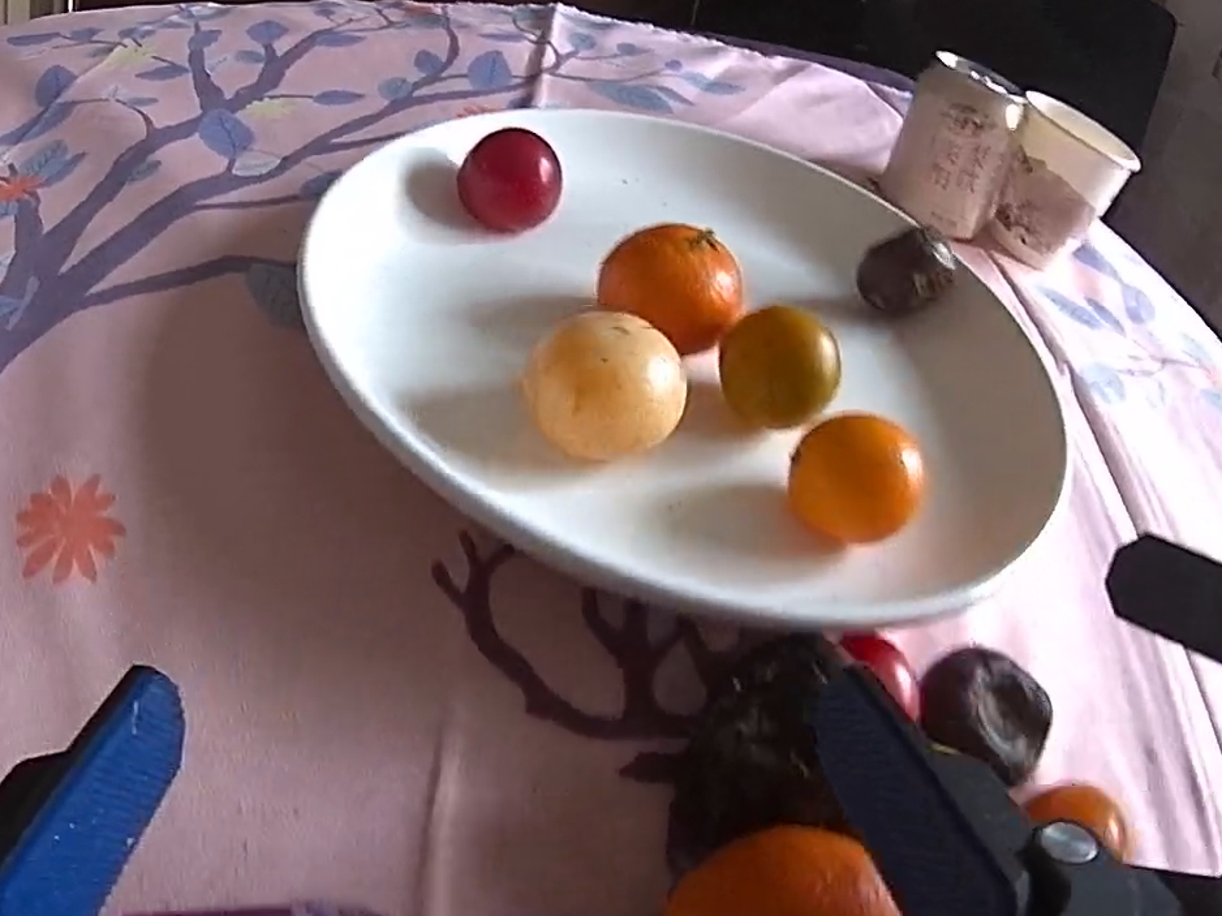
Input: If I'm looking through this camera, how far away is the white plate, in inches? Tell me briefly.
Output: Around 9.9 inches.
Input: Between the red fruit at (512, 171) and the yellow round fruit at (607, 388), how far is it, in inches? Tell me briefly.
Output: ~4.5 inches
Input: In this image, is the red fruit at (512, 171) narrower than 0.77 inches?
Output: no
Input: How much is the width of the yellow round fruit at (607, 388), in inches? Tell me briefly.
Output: roughly 1.6 inches
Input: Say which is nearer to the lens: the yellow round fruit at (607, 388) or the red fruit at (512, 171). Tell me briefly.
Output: The yellow round fruit.
